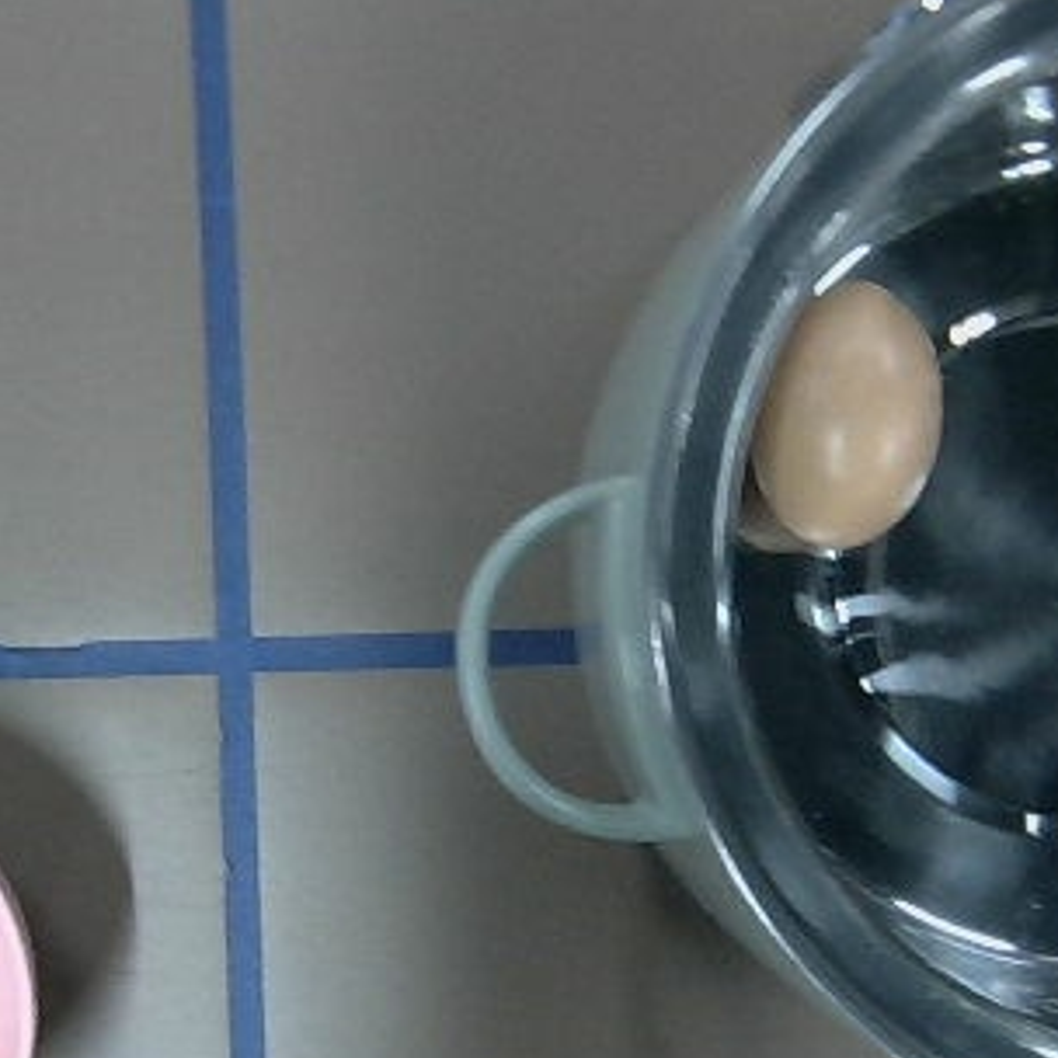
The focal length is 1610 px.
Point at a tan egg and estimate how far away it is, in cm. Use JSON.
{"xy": [847, 433], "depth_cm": 35.8}
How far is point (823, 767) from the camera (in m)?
0.393
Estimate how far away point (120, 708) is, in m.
0.443
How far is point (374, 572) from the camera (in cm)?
43.9
